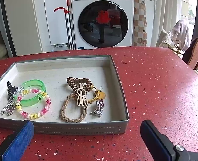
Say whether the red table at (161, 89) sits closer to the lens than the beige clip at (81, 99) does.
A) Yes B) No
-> B
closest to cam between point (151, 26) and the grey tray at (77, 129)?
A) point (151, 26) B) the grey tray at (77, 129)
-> B
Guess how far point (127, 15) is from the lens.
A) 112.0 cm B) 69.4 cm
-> A
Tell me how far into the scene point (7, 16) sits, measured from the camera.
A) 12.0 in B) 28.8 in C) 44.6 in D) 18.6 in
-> B
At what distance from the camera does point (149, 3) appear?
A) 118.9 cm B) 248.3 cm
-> A
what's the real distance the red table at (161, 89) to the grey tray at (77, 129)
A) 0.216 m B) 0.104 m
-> A
